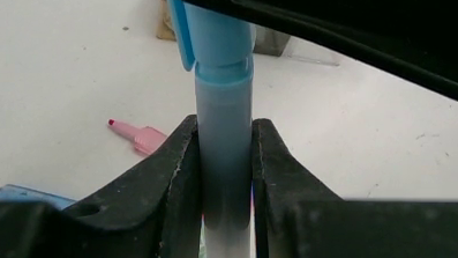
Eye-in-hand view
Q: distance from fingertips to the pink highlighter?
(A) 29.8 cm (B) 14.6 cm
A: A
